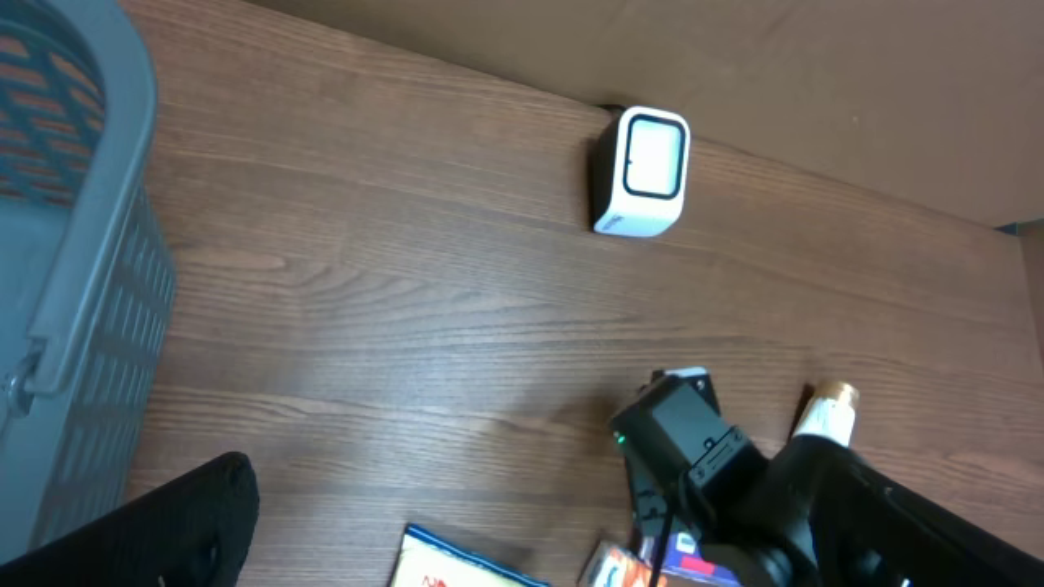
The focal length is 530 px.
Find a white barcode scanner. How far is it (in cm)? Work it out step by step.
Pixel: (640, 157)
Opposite edges: (631, 235), (645, 107)
Apparent span = √((645 − 631)² + (235 − 107)²) = 129 px
Physical span ≈ 13.7 cm
Depth = focal length × physical span / apparent span = 530 × 13.7 / 129 = 56.3 cm
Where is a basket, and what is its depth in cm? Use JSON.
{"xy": [85, 255], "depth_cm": 20.1}
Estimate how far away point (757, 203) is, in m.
0.715
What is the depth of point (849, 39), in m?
0.526
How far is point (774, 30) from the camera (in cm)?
51.9
